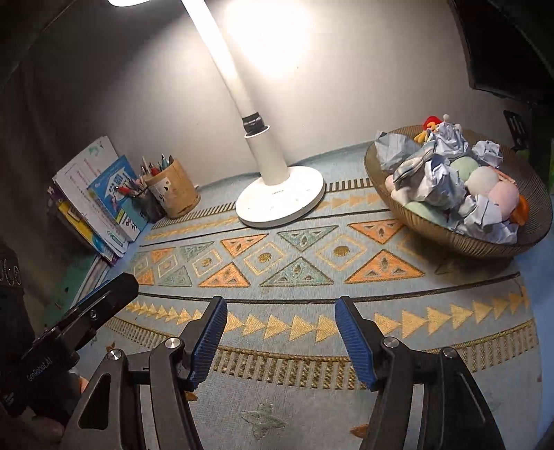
1. What depth would a depth sensor at the camera report for the spot at pixel 212,407 (millimetres)?
Roughly 161 millimetres from the viewpoint.
2. Tell me how far into the scene the brown wicker basket at 450,239 sits, measured from the camera. Use millimetres.
It's roughly 134 millimetres from the lens.
3. How far is the brown wicker basket at 450,239 from the mat at 298,273 (millimetres)?
Around 167 millimetres.
4. Can you tell how far the mat at 298,273 is from the camera (millimetres)?
It's about 245 millimetres away.
5. For this image, determine the depth of the spot at pixel 159,340. Use millimetres.
Estimated at 240 millimetres.
6. The spot at pixel 339,185: more than 610 millimetres from the lens or not? True or false?
False
